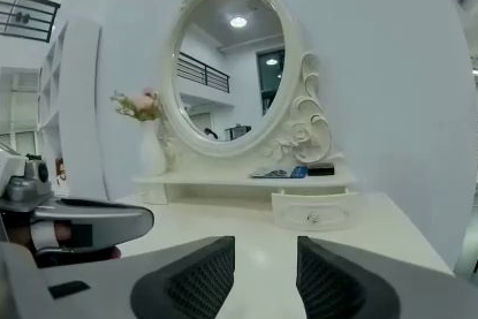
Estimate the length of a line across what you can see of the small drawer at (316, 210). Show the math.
Real size ≈ 17.5 cm
Edges: (272, 212), (360, 210)
Apparent size = √((360 − 272)² + (212 − 210)²) = 88 px
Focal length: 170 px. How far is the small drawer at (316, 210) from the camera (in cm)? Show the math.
Distance from the camera = focal length × real size ÷ apparent size = 170 × 17.5 ÷ 88 = 33.8 cm
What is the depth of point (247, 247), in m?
0.29
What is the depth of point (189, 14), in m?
0.55
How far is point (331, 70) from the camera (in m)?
0.48
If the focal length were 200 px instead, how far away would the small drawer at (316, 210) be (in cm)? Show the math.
Distance from the camera = focal length × real size ÷ apparent size = 200 × 17.5 ÷ 88 = 39.8 cm
